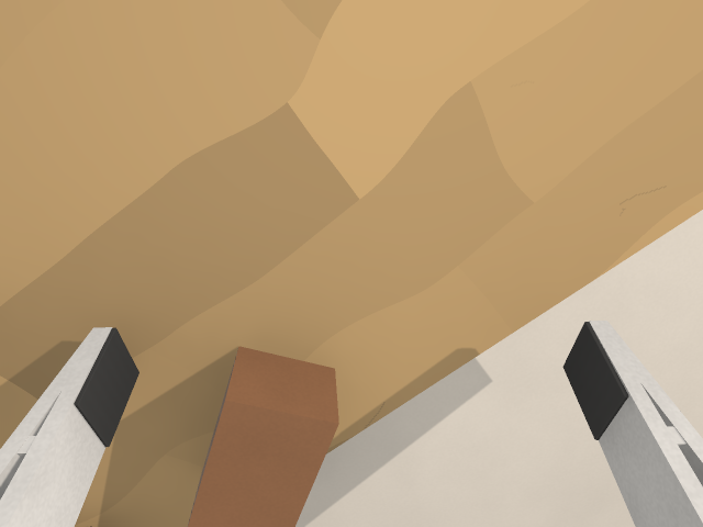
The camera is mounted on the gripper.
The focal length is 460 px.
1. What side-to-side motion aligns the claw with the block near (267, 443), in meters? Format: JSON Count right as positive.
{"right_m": -0.019}
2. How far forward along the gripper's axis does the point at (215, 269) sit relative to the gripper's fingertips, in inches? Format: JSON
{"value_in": 0.4}
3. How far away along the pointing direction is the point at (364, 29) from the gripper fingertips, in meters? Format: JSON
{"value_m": 0.027}
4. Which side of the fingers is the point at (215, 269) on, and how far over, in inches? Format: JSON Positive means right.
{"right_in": -1.2}
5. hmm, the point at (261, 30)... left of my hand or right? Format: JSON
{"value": "left"}
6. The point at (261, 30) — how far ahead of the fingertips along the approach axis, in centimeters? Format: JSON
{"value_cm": 2.6}
